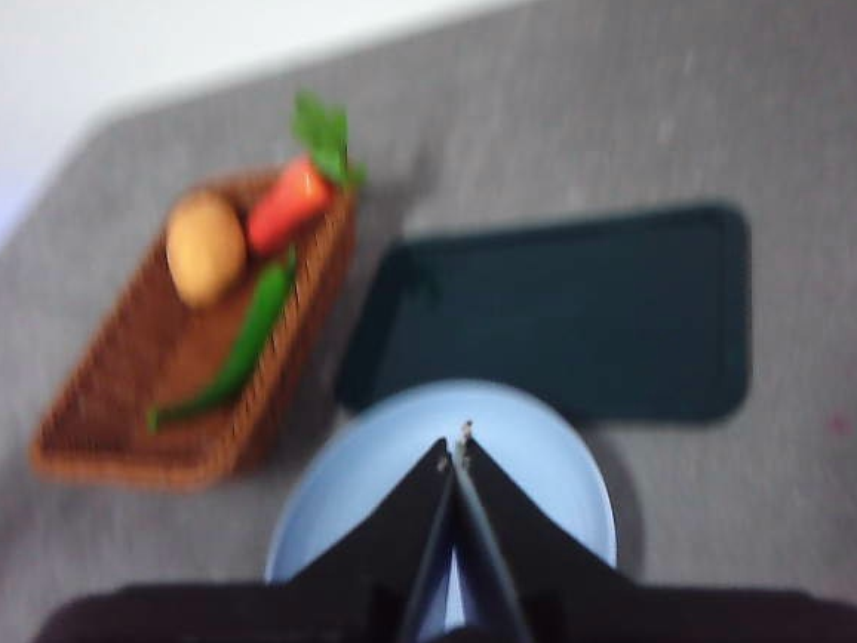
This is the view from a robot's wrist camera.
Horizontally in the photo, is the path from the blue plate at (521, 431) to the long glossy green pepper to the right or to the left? Left
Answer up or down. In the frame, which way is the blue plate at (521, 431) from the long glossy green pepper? Down
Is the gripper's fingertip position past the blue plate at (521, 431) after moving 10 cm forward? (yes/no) No
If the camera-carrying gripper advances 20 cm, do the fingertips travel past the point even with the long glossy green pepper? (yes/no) No
